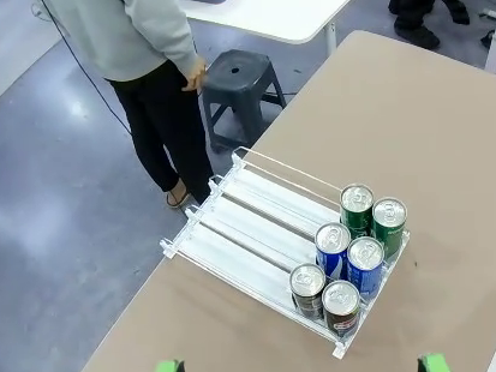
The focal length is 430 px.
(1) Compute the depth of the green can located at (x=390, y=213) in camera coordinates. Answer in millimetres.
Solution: 627
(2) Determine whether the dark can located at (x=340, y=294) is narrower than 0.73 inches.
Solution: No
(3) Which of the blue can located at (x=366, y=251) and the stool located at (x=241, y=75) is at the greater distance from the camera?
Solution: stool
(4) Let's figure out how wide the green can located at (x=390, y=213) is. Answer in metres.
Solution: 0.047
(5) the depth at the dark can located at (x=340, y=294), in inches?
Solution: 23.2
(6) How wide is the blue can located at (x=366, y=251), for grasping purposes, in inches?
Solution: 1.9
